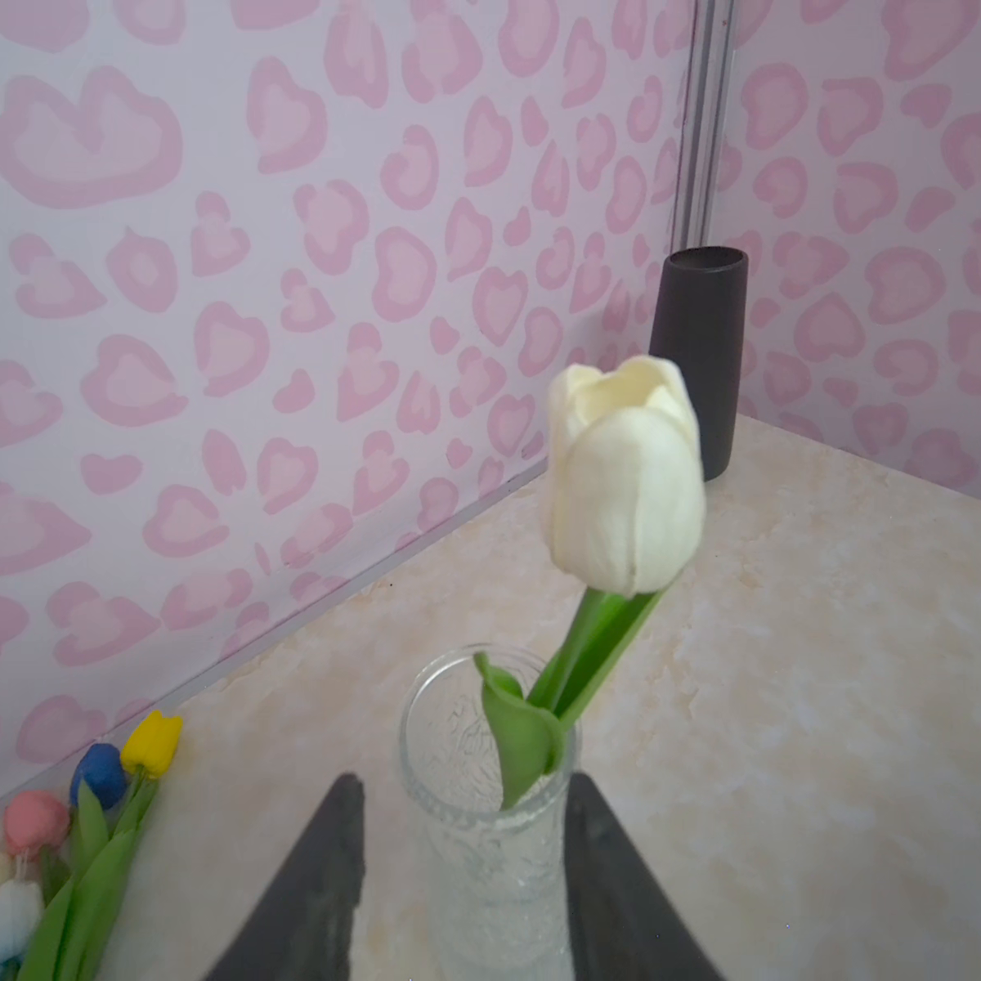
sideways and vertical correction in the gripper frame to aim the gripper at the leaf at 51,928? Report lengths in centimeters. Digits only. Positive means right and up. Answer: [-22.1, -24.9]
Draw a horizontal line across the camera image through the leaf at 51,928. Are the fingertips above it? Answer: yes
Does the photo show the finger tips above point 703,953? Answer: yes
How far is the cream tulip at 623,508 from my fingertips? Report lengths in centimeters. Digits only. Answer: 5.6
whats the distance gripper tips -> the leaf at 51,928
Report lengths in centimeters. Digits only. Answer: 35.1
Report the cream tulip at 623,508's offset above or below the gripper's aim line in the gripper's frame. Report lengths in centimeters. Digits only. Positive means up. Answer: 4.2
